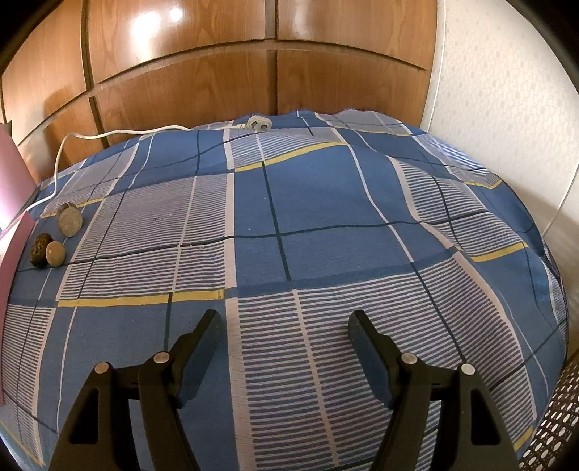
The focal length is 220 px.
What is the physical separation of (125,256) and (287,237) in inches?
5.28

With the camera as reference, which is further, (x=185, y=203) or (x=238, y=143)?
(x=238, y=143)

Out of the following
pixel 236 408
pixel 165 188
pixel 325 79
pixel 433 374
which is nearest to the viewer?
pixel 433 374

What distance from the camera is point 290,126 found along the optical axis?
1.068 feet

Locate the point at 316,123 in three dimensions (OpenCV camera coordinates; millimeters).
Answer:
(56, -224, 337)

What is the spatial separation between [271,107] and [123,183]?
0.311 metres

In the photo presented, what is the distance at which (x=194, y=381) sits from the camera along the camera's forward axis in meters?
0.070

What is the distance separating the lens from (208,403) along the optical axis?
85 millimetres

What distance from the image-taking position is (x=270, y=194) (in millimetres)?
199

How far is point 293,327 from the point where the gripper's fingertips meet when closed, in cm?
1.5

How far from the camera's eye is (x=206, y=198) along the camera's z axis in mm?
197

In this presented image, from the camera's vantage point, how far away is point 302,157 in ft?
0.708

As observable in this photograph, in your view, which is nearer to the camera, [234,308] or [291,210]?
[234,308]

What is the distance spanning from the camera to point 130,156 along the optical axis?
0.276 meters

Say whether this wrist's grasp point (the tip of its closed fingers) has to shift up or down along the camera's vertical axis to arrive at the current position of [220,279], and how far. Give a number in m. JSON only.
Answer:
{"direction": "up", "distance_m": 0.020}

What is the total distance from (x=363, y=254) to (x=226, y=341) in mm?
107

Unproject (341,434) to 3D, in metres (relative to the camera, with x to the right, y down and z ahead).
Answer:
(0.026, 0.083, 0.074)

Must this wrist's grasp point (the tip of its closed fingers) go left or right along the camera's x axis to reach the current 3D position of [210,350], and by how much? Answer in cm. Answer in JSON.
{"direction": "left", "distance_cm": 3.5}

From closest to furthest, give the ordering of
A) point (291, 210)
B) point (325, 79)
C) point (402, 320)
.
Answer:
point (402, 320), point (291, 210), point (325, 79)

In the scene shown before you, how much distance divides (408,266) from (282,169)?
154 mm

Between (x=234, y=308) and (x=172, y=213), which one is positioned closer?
(x=234, y=308)

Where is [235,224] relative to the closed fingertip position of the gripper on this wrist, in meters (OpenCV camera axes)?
(-0.040, -0.059, 0.042)

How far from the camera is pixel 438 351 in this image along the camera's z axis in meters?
0.100

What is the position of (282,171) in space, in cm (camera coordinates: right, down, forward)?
(-0.2, -8.4, 21.9)

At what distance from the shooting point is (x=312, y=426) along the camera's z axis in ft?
0.258

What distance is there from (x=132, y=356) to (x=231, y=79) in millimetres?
442

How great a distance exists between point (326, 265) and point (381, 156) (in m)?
0.139
